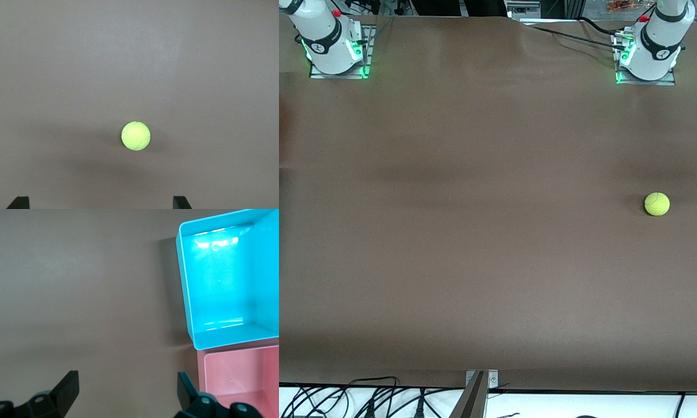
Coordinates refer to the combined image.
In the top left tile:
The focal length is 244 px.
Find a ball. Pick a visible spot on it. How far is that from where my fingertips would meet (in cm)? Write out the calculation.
Where the fingertips would meet: pixel (102, 200), depth ~ 16.4 cm
Ball: pixel (135, 136), depth ~ 53.6 cm
Ahead = object depth - fingertip depth = 53.6 - 16.4 = 37.2 cm
Right of the fingertips ~ 5.1 cm
Down from the fingertips ~ -0.1 cm
Straight-line distance = sqrt(ahead**2 + right**2 + down**2) = sqrt(37.2**2 + 5.1**2 + (-0.1)**2) = 37.5 cm
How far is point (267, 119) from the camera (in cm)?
57.5
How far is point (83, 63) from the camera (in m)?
0.564
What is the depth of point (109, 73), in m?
0.566
